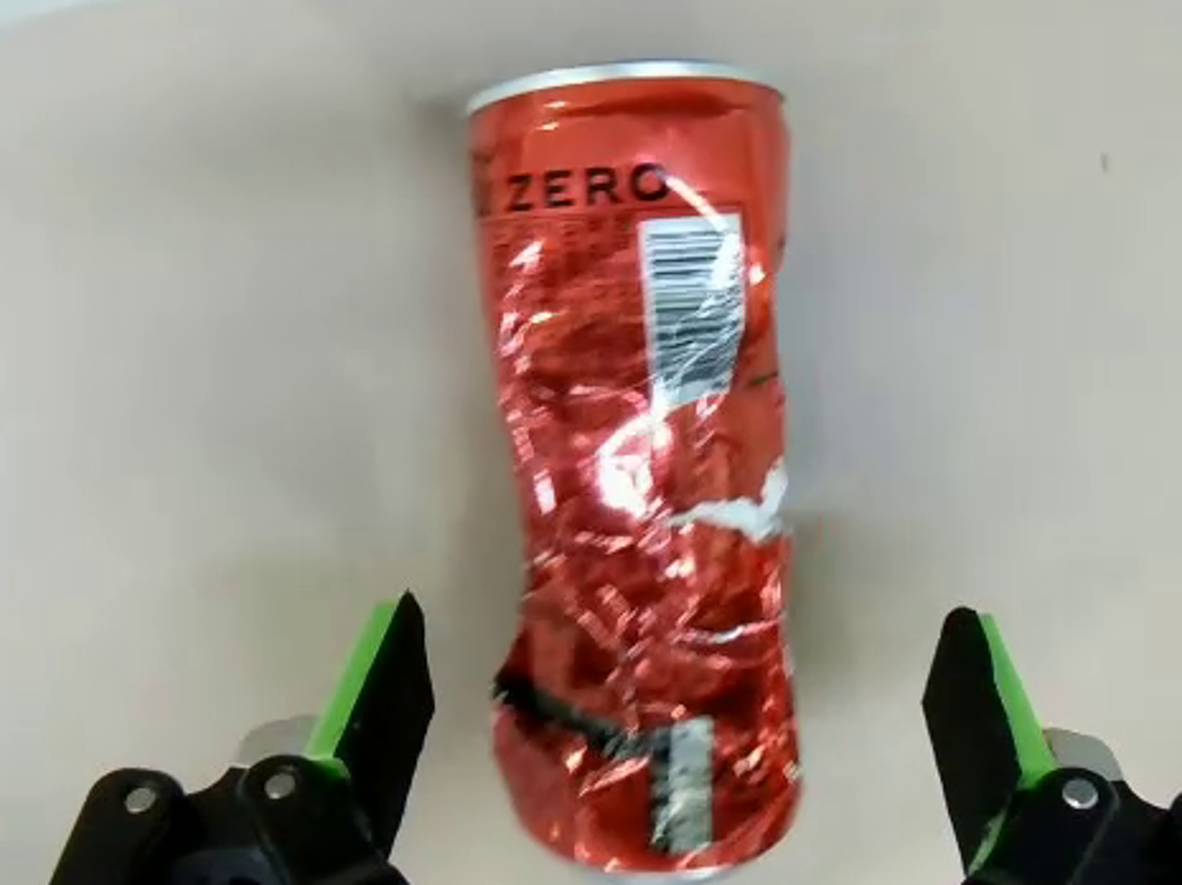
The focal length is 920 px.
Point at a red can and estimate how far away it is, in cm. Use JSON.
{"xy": [629, 179], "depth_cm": 11.9}
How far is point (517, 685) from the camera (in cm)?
14.4
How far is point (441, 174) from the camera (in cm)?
16.0
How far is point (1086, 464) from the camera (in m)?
0.183
